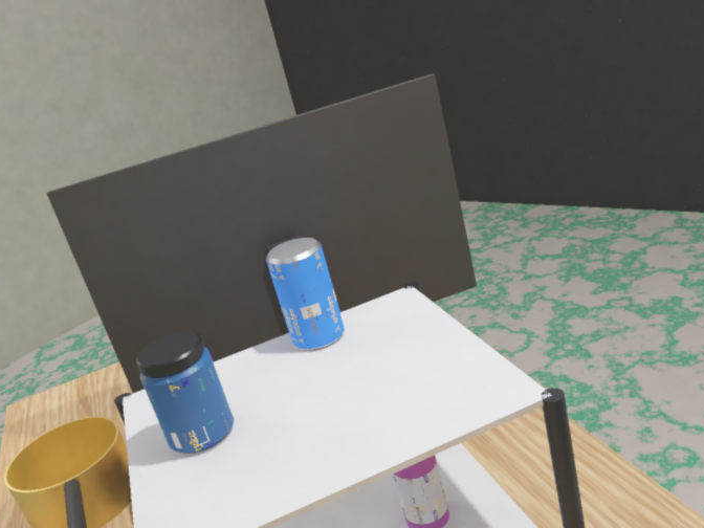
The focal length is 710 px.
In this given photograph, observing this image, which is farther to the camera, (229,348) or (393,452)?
(229,348)

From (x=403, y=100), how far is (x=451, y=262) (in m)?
0.28

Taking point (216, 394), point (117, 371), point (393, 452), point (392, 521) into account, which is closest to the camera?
point (393, 452)

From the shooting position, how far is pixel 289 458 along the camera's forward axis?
66.3 centimetres

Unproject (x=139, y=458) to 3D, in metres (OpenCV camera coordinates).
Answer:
(-0.218, 0.200, 0.724)

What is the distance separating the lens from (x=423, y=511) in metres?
0.83

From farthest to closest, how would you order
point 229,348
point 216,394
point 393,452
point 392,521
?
1. point 229,348
2. point 392,521
3. point 216,394
4. point 393,452

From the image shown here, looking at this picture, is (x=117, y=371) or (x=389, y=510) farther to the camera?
(x=117, y=371)

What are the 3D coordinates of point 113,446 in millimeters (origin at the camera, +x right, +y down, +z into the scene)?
(-349, 267, 1029)

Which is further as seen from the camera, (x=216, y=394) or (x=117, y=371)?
(x=117, y=371)

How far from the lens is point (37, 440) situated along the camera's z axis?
43.27 inches

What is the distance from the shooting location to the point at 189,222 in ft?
3.45

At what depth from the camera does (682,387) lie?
2335 millimetres

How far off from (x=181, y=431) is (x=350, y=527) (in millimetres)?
304

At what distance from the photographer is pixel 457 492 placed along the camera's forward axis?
2.938ft

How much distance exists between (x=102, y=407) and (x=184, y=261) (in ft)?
1.47

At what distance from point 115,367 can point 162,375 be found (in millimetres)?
884

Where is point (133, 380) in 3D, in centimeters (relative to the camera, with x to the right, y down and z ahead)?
(-34.3, 18.3, 110.6)

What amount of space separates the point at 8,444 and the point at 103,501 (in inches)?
15.73

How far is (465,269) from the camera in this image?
1204 millimetres

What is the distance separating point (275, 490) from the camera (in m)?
0.63

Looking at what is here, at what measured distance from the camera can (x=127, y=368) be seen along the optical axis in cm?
109.7

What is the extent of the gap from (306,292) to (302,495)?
25.8 centimetres
